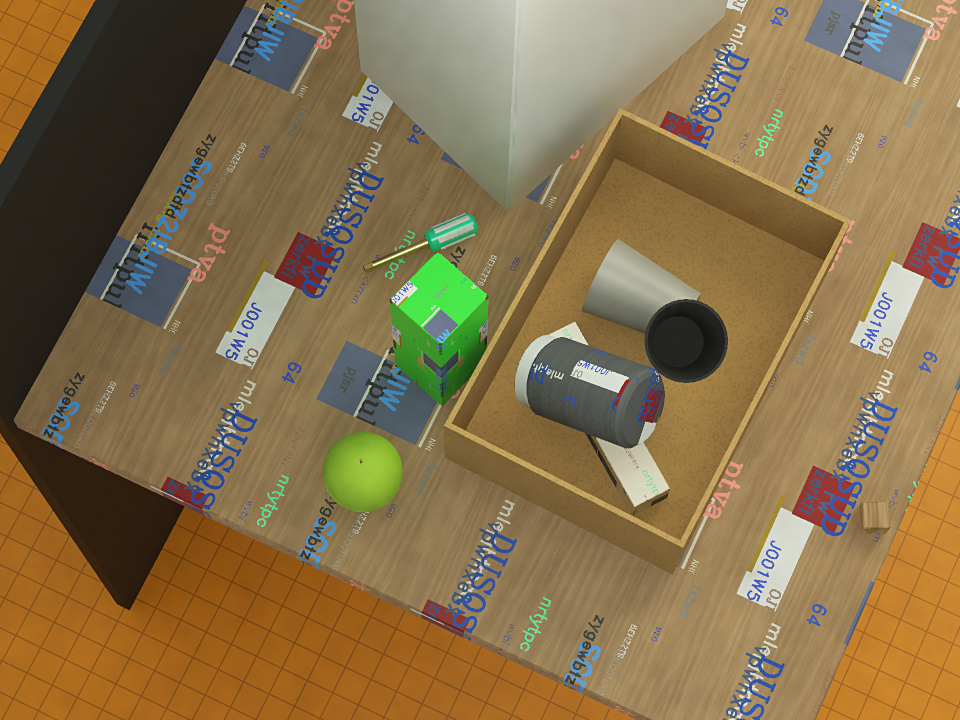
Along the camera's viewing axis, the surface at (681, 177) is 2.49 meters out.
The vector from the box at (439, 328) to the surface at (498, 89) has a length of 0.23 meters.
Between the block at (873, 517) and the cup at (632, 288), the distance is 0.33 meters.
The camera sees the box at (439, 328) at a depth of 2.26 meters.
